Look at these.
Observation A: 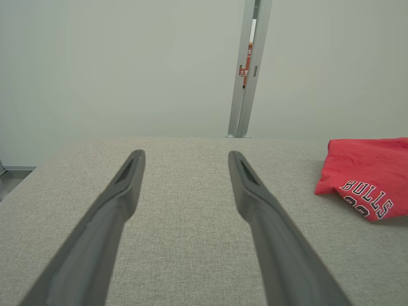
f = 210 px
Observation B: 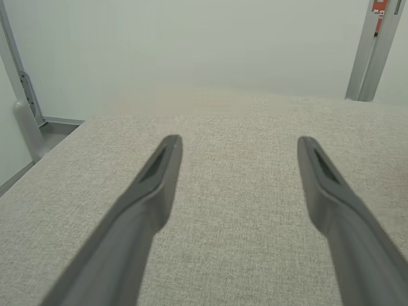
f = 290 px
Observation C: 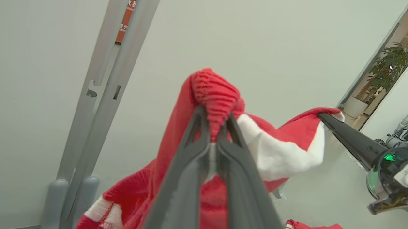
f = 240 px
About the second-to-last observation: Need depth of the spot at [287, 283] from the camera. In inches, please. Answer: 8.4 inches
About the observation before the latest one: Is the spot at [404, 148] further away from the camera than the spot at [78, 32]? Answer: no
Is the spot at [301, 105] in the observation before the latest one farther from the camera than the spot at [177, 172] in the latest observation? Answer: yes
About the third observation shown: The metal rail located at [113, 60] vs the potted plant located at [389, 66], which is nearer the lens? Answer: the metal rail
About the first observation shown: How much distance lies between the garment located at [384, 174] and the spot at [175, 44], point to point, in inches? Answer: 24.6 inches
